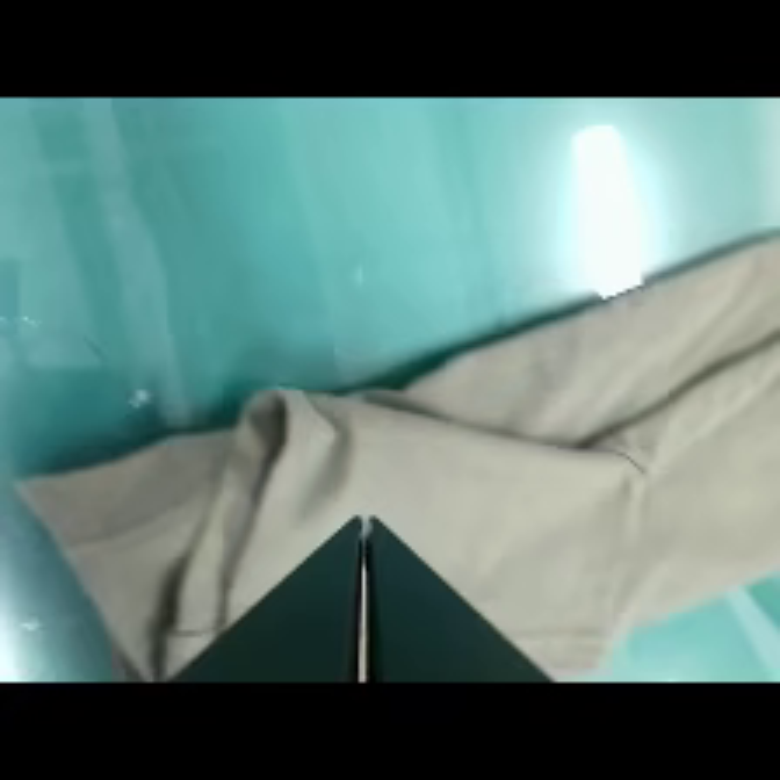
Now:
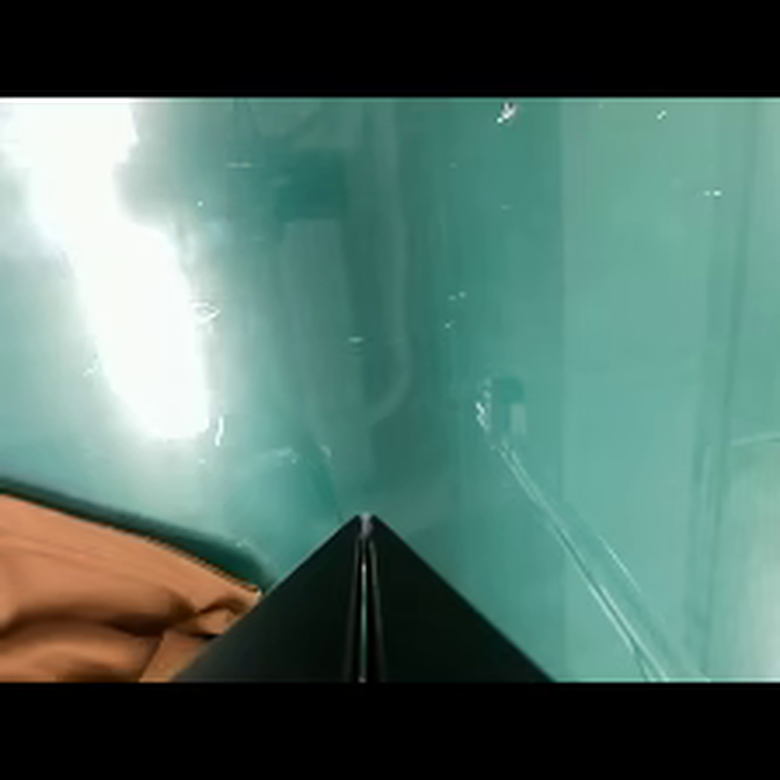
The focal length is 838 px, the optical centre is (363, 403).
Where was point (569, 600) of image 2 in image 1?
out of view
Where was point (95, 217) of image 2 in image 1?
out of view
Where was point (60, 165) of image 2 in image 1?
out of view
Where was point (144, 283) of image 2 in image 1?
out of view
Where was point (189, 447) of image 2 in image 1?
out of view
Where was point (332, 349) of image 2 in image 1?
out of view
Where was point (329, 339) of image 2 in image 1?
out of view
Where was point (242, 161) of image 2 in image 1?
out of view
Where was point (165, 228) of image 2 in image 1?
out of view
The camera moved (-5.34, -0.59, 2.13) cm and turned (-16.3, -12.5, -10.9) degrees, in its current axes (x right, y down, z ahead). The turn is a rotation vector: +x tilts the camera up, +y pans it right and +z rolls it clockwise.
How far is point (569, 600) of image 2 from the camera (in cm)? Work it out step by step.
Match in image 1: out of view, so can't triangulate
Depth by eye: about 35.2 cm
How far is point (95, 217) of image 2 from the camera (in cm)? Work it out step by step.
Match in image 1: out of view, so can't triangulate
Depth by eye: about 25.4 cm
